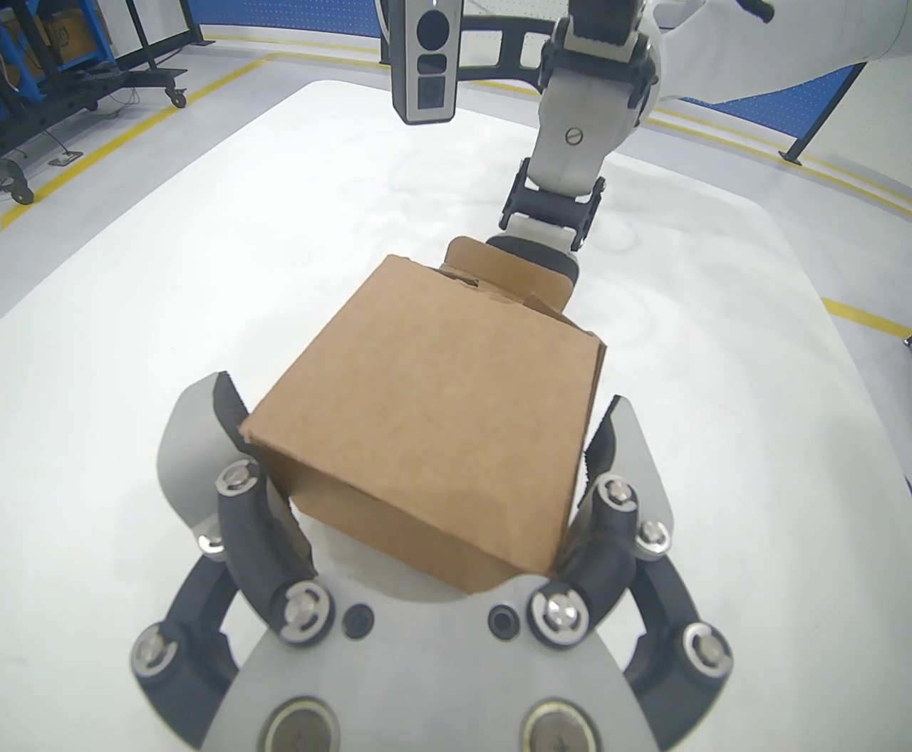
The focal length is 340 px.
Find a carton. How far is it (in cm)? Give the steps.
Pixel: (436, 400)
Edge pixels: (309, 344), (577, 474)
Span in pixels = sqrt((577 - 309)^2 + (474 - 344)^2) = 298 px
Physical span: about 8.1 cm
Distance = focal length * physical span / span in pixels = 340 * 8.1 / 298 = 9.2 cm
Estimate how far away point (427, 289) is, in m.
0.12
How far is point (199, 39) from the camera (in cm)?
239.8
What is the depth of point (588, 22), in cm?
12.7
